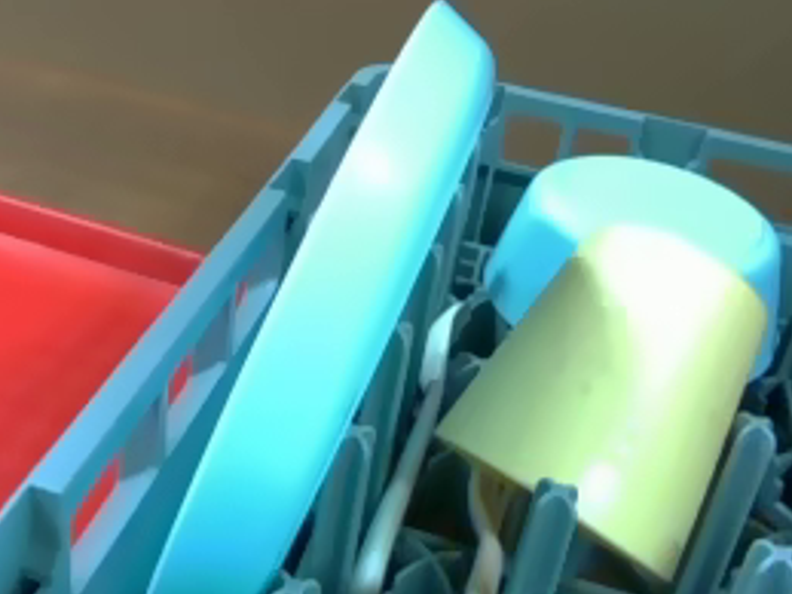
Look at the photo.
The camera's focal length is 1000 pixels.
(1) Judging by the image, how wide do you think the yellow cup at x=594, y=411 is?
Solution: Approximately 6.1 centimetres.
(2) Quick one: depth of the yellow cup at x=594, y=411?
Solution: I'd estimate 26.0 centimetres.
